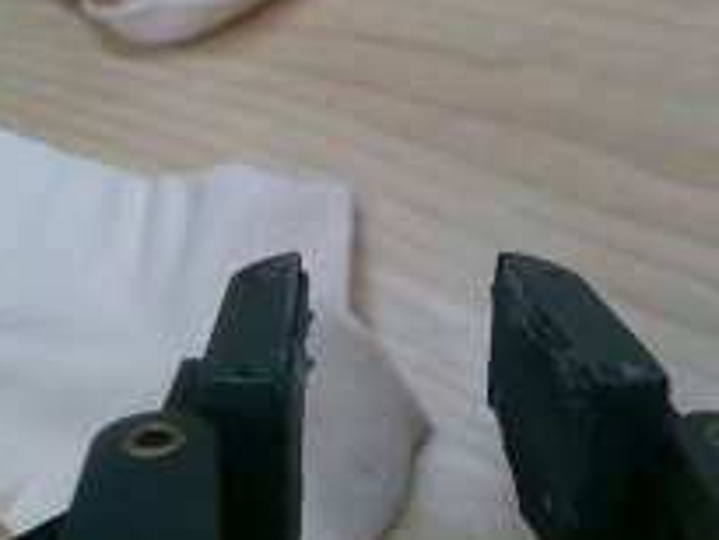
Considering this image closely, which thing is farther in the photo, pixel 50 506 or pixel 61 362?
pixel 61 362

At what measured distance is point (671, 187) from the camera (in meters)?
0.148

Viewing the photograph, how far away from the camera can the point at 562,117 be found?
0.162 m

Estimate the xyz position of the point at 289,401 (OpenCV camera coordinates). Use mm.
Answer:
(-7, 13, 77)

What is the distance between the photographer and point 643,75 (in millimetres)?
163

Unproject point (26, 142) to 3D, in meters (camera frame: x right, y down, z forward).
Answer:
(-0.087, -0.033, 0.197)

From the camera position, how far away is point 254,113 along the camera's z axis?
183 mm

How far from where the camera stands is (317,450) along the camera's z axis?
0.119 meters

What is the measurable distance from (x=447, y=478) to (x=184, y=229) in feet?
0.257

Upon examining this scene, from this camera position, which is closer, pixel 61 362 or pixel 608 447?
pixel 608 447

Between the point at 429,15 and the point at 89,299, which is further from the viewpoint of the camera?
the point at 429,15

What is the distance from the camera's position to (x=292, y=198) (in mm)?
165

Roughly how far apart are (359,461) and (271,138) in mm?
86

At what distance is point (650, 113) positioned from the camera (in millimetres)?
158

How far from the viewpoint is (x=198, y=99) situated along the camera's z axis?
190 millimetres

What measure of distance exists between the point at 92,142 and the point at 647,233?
0.435 feet

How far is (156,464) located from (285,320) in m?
0.024
